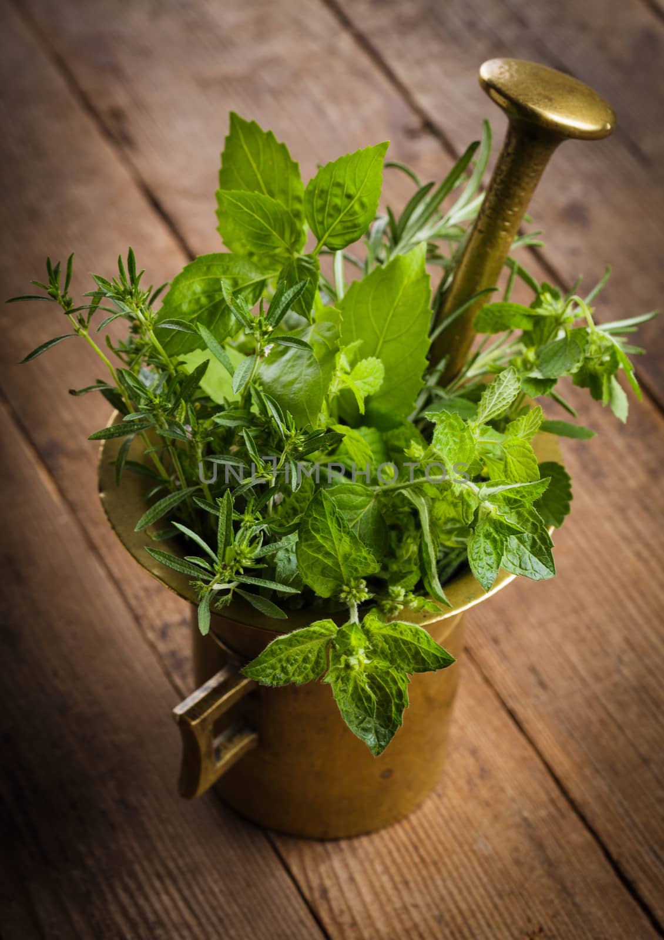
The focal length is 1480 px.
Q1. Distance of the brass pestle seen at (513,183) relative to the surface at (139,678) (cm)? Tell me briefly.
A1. About 24.0 cm.

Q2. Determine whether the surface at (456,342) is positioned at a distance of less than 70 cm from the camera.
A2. Yep.

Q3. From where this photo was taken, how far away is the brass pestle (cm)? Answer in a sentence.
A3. That's 43.2 cm.

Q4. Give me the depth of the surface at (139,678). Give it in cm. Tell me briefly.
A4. 55.6 cm, roughly.

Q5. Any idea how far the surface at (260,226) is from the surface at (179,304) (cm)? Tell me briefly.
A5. About 3.0 cm apart.

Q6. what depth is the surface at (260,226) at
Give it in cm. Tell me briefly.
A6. Roughly 40.3 cm.

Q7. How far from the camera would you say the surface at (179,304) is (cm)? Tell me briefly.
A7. About 40.2 cm from the camera.

